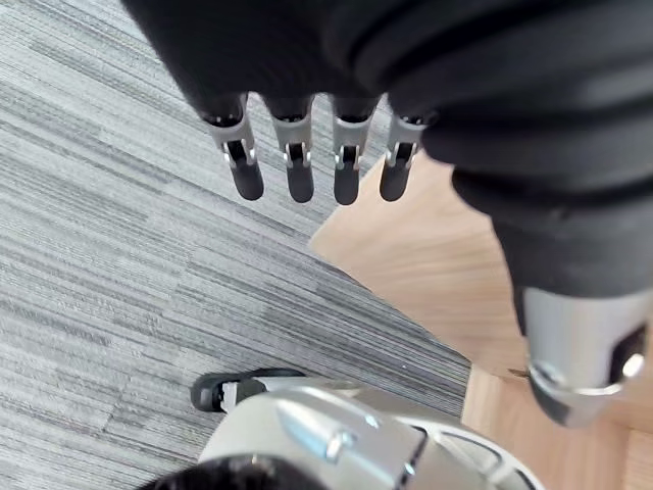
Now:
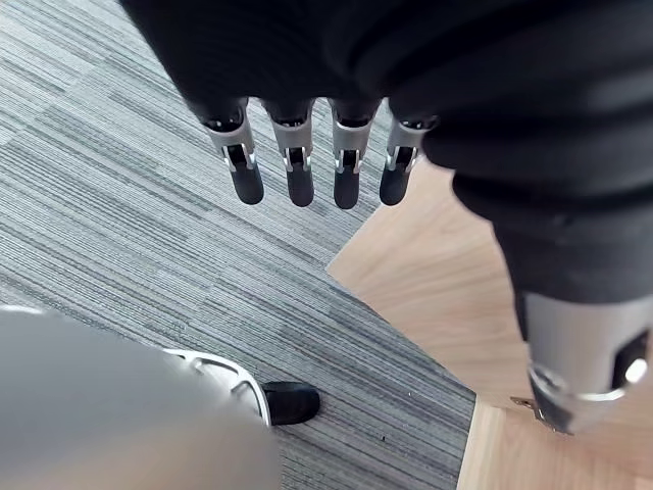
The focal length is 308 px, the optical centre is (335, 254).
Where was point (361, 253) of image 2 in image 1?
[346, 232]
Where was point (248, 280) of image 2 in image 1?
[223, 261]
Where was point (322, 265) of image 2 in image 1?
[305, 238]
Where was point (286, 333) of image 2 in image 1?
[271, 316]
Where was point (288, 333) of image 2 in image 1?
[273, 315]
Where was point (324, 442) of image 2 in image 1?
hidden
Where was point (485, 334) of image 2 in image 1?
[486, 317]
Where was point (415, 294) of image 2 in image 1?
[409, 276]
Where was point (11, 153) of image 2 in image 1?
out of view
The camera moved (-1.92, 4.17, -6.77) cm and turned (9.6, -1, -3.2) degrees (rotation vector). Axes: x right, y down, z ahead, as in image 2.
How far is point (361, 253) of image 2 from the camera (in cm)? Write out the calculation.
Same point in image 1: (346, 232)
Lens distortion: small
With the camera's turn undone = (346, 232) rotated by (-9.6, 1, 3.2) degrees = (351, 285)
Parallax in y = 285 - 253 = 32 px
Pixels from centre = 285 - 254 = 31 px
Depth = (focal length * move down - pixels from centre * move ahead) / parallax = (308 * 4.17 - 31 * (-6.77)) / 32 = (1284.36 - (-209.87)) / 32 = 1494.23 / 32 = 46.7 cm
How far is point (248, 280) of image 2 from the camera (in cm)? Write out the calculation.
Same point in image 1: (223, 261)
Lens distortion: small
With the camera's turn undone = (223, 261) rotated by (-9.6, 1, 3.2) degrees = (226, 307)
Parallax in y = 307 - 280 = 27 px
Pixels from centre = 307 - 254 = 53 px
Depth = (focal length * move down - pixels from centre * move ahead) / parallax = (308 * 4.17 - 53 * (-6.77)) / 27 = (1284.36 - (-358.81)) / 27 = 1643.17 / 27 = 60.9 cm
